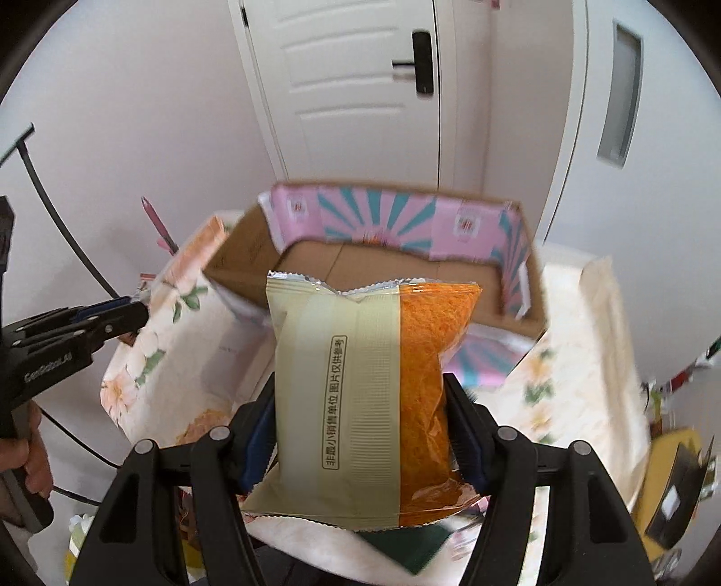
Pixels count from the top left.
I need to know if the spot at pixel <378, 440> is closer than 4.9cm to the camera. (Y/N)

N

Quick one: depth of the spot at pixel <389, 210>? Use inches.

I'd estimate 12.2in.

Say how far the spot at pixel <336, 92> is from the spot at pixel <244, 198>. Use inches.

About 24.0in, straight-line.

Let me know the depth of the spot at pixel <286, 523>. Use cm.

18.1cm.

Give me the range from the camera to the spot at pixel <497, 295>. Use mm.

Roughly 294mm.

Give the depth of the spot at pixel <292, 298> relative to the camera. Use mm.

About 106mm from the camera.

